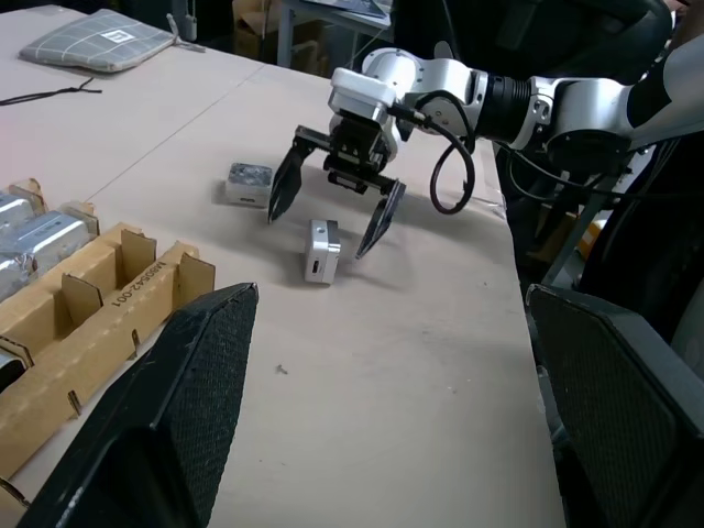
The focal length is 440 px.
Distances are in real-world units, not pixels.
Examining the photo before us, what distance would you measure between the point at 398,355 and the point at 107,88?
0.51 metres

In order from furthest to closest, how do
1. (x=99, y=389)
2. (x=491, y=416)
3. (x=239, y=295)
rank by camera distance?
1. (x=491, y=416)
2. (x=99, y=389)
3. (x=239, y=295)

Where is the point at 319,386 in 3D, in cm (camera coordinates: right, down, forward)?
(-2.0, 7.6, 27.2)

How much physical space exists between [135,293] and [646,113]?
1.303ft

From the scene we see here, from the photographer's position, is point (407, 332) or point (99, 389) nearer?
point (99, 389)

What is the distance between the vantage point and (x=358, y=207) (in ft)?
1.44

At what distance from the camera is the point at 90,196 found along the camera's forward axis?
1.221 ft

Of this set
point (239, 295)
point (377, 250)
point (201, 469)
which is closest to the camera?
point (201, 469)

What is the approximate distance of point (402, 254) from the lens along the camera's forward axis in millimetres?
397

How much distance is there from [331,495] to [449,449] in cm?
7.8

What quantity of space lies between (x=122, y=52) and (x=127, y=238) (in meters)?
0.45

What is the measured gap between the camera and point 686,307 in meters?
0.30

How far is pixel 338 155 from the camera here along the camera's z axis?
1.171 ft

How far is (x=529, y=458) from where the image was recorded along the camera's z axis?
266mm

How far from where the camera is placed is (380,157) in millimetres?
362

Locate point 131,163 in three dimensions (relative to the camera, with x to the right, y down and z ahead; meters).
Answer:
(-0.217, -0.101, 0.423)

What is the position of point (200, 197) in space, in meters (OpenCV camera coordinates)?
(-0.141, -0.064, 0.402)

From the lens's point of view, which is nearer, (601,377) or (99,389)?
(601,377)

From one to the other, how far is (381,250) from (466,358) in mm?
127

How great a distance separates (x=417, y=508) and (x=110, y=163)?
400 mm

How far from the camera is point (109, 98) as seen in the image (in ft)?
1.72

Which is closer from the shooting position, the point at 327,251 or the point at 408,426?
the point at 408,426

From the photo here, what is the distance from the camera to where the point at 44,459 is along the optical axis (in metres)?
0.21
